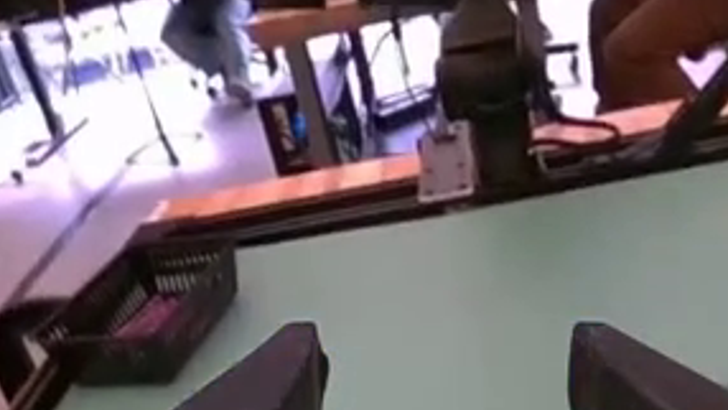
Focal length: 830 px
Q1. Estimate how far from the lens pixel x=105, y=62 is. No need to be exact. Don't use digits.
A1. Three hundred ninety-six centimetres

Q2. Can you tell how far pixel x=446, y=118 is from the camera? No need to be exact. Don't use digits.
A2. Seventy-four centimetres

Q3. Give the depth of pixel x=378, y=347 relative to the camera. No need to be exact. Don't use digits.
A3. Fifty-nine centimetres

